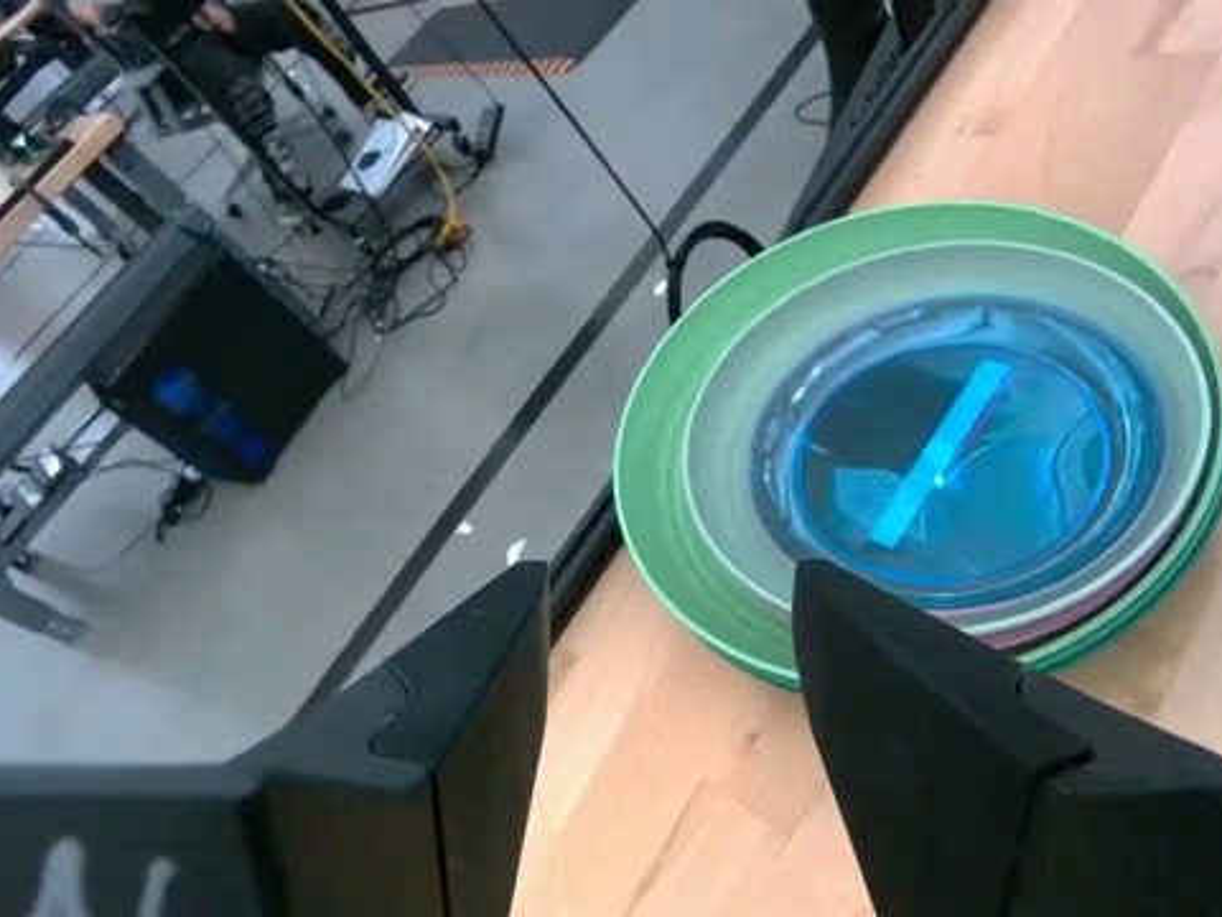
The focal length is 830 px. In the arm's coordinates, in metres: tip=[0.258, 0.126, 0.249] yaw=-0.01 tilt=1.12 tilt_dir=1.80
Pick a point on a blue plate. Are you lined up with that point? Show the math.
Blue plate: at (950, 464)
Spot straight below the gripper: below the picture
Gap right in the picture: about 0.048 m
Gap up in the picture: about 0.163 m
Picture right, in the arm's axes = (cos(yaw), sin(yaw)) = (cos(-0.01), sin(-0.01)) = (1.000, -0.010)
Picture up, in the arm's axes = (-sin(yaw), cos(yaw)) = (0.010, 1.000)
Move = gap right * picture right + gap up * picture up = 0.048 * (1.000, -0.010) + 0.163 * (0.010, 1.000) = (0.050, 0.163) m
Target = tip + move = (0.258, 0.126) + (0.050, 0.163) = (0.308, 0.289) m
Distance to move = sqrt(0.050^2 + 0.163^2) = 0.170 m
Lined up (within 0.02 m)? 0.170 >= 0.02, so no
